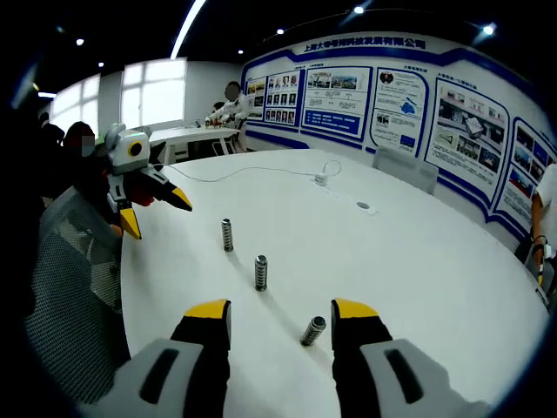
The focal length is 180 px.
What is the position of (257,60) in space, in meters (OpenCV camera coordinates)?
(-0.569, -3.552, 3.057)

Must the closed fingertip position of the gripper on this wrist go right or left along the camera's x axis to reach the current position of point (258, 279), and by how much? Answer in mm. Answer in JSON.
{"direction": "left", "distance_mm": 34}

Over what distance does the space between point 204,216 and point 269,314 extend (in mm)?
263

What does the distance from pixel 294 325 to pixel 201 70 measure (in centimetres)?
490.9

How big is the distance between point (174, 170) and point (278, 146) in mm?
3009

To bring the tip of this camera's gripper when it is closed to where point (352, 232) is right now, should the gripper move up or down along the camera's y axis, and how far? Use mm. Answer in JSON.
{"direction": "up", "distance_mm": 25}

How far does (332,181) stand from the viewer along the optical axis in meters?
0.650

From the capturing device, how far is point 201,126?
2.798 meters

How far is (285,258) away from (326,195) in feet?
0.976

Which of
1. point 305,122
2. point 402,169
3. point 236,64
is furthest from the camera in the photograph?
point 236,64

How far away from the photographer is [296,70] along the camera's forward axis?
2418 millimetres

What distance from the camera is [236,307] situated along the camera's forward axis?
0.206 m

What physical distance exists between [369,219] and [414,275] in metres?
0.196

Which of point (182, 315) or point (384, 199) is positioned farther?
point (384, 199)

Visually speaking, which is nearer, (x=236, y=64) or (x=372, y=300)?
(x=372, y=300)

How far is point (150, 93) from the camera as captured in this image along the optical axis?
259.4 centimetres

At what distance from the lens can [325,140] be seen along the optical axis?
2509mm

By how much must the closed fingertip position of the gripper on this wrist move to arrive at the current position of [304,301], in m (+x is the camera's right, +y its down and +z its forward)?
(0.025, 0.052, 0.100)

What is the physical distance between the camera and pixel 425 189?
821 millimetres

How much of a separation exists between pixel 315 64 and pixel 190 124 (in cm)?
295.7

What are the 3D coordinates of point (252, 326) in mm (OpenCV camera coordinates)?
(-34, 130, 187)

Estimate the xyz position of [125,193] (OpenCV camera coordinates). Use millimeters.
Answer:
(-244, -35, 209)

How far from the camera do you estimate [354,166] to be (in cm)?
92.6

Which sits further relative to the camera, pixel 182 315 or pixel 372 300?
pixel 372 300

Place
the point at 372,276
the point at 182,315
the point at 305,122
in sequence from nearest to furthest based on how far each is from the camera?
the point at 182,315, the point at 372,276, the point at 305,122

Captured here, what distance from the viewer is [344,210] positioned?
46.2cm

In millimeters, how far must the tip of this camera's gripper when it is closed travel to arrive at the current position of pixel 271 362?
97
